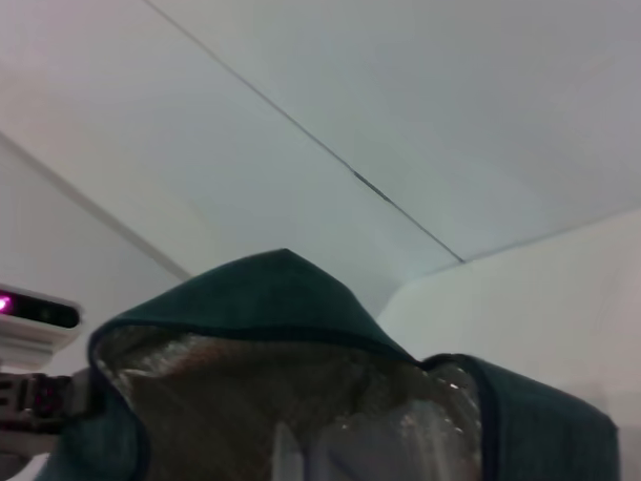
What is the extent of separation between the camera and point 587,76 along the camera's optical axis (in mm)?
413

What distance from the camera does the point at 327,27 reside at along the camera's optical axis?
48.5 cm

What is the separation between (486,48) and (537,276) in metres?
0.217

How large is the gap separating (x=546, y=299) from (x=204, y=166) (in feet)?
1.428

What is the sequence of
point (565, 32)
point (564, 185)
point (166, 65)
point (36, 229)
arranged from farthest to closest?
point (36, 229) → point (166, 65) → point (564, 185) → point (565, 32)

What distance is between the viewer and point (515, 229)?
1.890 feet

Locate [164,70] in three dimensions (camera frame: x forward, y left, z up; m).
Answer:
(0.649, 0.158, 0.172)

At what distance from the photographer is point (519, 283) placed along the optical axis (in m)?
0.572

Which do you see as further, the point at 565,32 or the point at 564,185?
the point at 564,185

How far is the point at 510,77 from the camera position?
444 millimetres

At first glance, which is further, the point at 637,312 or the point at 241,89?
the point at 241,89

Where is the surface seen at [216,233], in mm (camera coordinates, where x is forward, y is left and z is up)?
(936, 152, 10)

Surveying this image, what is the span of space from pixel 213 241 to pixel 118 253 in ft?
1.168

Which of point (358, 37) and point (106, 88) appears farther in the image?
point (106, 88)

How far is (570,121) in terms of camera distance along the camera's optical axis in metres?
0.449

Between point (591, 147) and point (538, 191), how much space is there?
0.226ft

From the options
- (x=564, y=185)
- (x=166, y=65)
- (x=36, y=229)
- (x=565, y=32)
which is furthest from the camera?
(x=36, y=229)

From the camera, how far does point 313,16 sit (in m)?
0.483

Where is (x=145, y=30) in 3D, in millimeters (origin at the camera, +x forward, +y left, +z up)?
(608, 165, 198)

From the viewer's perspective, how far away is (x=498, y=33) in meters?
0.420

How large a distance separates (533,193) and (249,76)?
0.267 m

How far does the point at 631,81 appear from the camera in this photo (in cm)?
40.1

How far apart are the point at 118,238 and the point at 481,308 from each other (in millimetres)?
846
